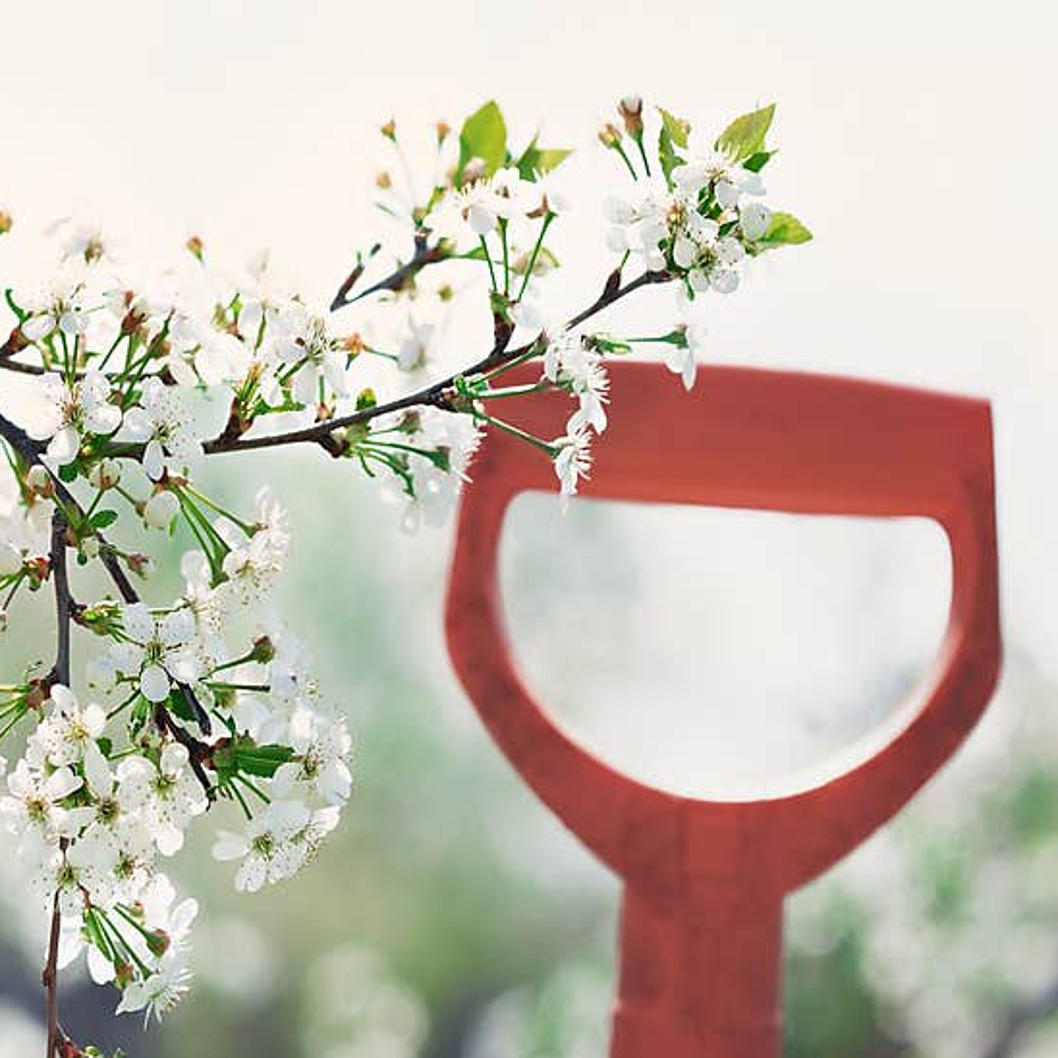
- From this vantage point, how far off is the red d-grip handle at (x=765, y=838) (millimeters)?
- 755 millimeters
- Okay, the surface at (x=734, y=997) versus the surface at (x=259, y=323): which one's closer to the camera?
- The surface at (x=259, y=323)
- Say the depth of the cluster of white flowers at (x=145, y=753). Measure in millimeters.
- 557 millimeters
